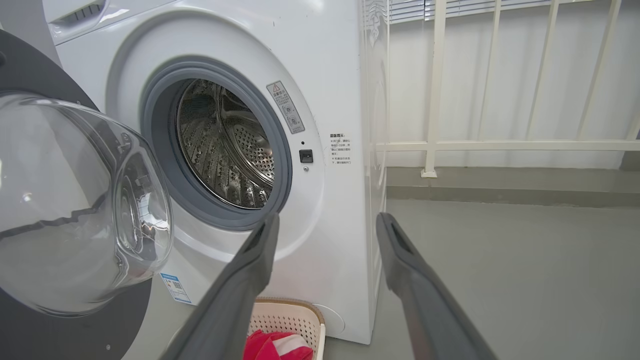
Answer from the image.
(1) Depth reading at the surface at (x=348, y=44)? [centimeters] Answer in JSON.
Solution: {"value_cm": 30.0}
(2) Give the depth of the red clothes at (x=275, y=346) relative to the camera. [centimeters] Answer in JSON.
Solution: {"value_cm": 50.5}
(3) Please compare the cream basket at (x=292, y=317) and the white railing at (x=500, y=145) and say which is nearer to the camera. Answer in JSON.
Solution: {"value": "cream basket"}
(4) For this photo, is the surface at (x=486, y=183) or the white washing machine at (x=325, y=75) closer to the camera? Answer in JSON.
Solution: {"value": "white washing machine at (x=325, y=75)"}
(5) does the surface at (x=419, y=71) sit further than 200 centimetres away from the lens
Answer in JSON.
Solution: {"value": false}
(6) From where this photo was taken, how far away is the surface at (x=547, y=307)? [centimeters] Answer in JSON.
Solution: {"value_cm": 59.6}
